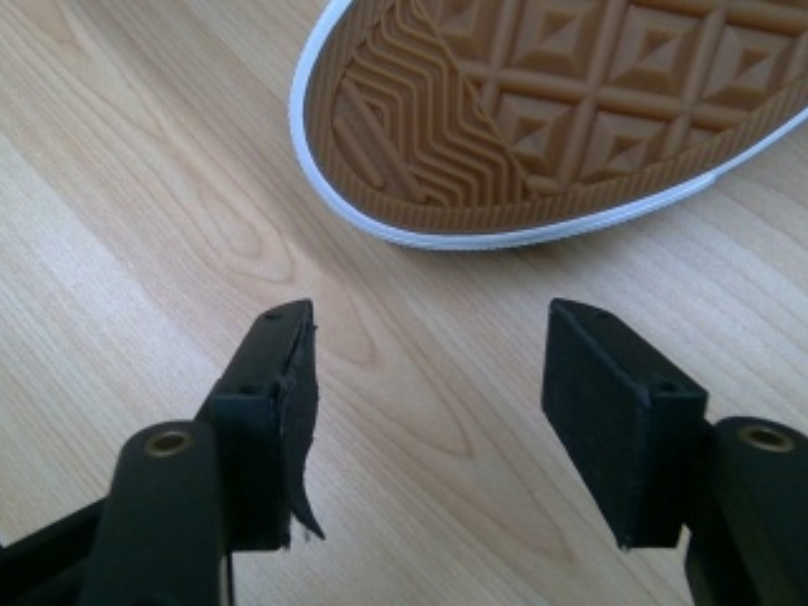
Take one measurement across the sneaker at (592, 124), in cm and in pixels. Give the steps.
True size ≈ 12.6 cm
Edge pixels: (291, 124), (796, 124)
Size in the image = 796 - 291 = 505 px
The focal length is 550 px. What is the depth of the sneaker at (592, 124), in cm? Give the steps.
Distance = focal length · true size / size in the image = 550 · 12.6 / 505 = 13.7 cm
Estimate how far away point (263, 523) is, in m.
0.074
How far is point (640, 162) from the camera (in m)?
0.136
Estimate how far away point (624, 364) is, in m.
0.078
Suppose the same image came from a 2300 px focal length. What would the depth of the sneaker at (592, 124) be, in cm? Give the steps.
Distance = focal length · true size / size in the image = 2300 · 12.6 / 505 = 57.4 cm
